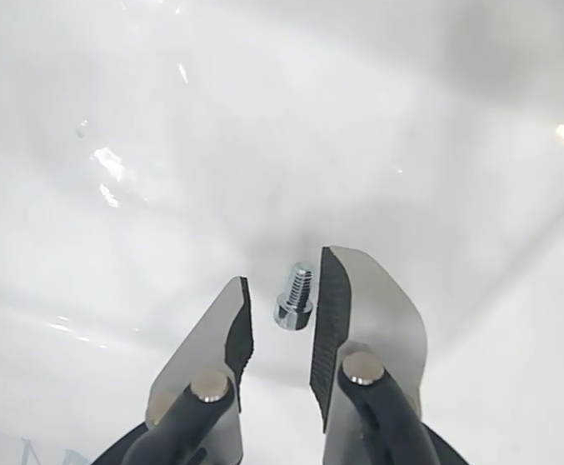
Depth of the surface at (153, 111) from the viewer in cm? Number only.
11.9
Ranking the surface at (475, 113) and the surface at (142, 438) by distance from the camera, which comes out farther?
surface at (475, 113)
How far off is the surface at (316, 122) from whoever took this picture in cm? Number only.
12.0
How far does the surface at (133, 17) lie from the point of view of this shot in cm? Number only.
10.7
